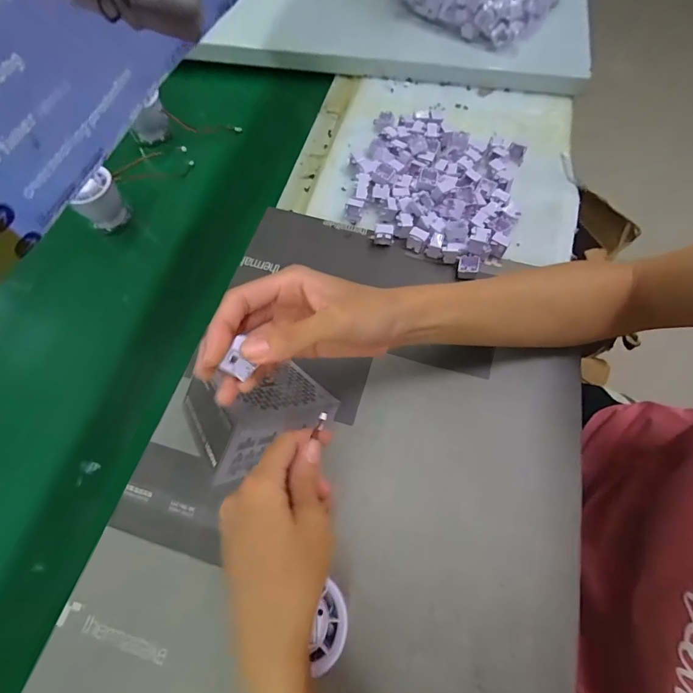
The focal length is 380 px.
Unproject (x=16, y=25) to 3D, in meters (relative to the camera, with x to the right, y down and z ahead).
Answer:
(-0.115, -0.112, 0.135)

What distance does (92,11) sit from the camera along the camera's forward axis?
0.161 m

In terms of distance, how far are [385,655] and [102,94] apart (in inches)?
14.55

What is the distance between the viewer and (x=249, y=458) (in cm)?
33.6

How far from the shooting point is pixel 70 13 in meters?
0.152

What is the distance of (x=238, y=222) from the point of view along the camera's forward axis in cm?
77.3

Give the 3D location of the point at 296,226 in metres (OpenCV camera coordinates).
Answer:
(-0.057, -0.138, 0.443)

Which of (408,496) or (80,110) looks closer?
(80,110)

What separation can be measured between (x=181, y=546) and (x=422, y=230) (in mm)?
372

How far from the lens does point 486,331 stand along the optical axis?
1.029 ft

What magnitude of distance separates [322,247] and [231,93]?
1.131ft

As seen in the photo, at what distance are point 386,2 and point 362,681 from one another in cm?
85.3

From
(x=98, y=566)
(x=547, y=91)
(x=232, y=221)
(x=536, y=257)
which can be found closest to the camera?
(x=98, y=566)

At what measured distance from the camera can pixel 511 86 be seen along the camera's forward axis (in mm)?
536

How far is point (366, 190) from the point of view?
447mm

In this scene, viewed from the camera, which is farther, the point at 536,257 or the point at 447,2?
the point at 447,2

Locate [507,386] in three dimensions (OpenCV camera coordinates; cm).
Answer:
(15.1, 3.7, 36.1)

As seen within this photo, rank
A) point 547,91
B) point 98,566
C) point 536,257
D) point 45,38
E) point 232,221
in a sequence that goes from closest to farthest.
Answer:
point 45,38 < point 98,566 < point 536,257 < point 547,91 < point 232,221

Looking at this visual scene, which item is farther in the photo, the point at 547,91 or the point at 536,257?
the point at 547,91

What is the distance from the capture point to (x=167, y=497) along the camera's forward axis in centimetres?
32.2

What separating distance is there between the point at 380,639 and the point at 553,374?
267mm

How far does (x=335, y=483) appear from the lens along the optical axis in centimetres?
32.6

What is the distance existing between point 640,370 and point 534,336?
1.614ft
